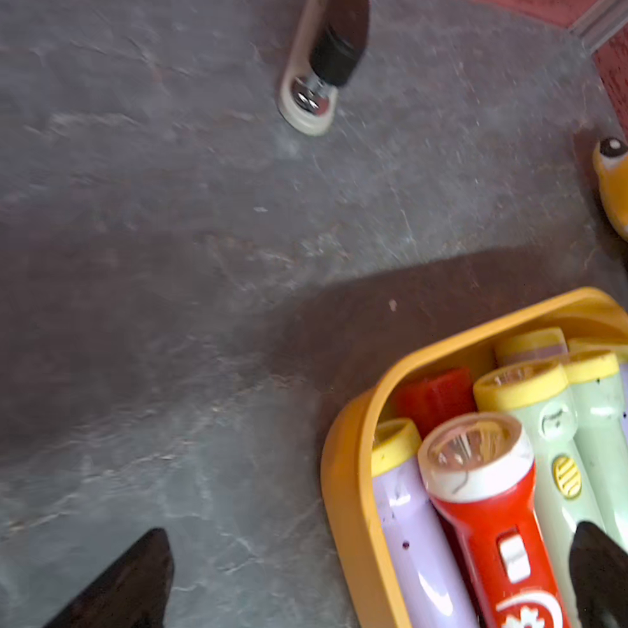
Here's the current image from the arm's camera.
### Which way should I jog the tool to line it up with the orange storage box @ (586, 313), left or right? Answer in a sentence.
To grasp the orange storage box @ (586, 313), the jaws have to slide right.

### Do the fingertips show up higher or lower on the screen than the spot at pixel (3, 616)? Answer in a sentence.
The fingertips are higher in the frame.

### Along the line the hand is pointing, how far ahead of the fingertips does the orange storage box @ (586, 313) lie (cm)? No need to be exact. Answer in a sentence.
The forward offset of the orange storage box @ (586, 313) from the gripper's fingertips along the gripper's axis is 19 cm.

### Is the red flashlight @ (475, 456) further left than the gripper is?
no

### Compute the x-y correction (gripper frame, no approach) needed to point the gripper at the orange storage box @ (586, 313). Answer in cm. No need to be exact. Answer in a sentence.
To line the gripper up with the orange storage box @ (586, 313) in its own frame, it should move 14 cm right and 4 cm down.

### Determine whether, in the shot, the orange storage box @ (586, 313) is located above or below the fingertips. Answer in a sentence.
In the shot, the orange storage box @ (586, 313) is above the fingertips.

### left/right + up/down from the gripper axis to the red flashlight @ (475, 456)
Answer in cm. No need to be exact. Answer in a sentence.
Aligning the claw with the red flashlight @ (475, 456) in gripper coordinates takes 4 cm right and 5 cm down.

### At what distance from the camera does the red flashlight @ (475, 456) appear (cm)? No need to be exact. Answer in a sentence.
The red flashlight @ (475, 456) sits 18 cm from the camera.

